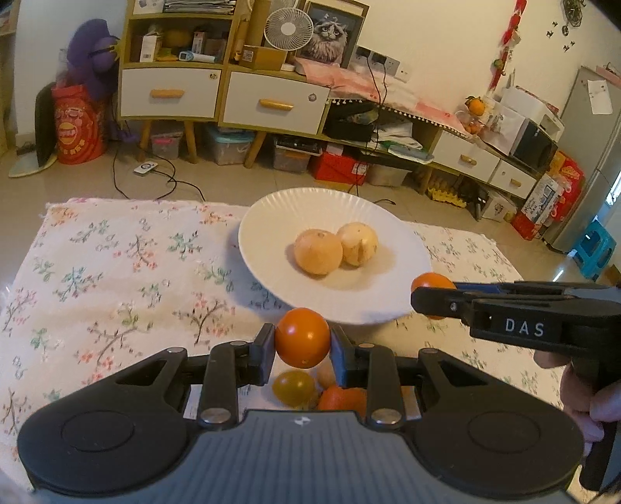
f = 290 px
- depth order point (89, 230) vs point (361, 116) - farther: point (361, 116)
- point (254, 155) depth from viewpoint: 107.6 centimetres
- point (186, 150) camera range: 103.1 centimetres
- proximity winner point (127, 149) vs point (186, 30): point (186, 30)
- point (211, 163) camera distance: 106.8 centimetres
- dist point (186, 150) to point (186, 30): 50.5 centimetres
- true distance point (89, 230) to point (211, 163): 89.0 centimetres
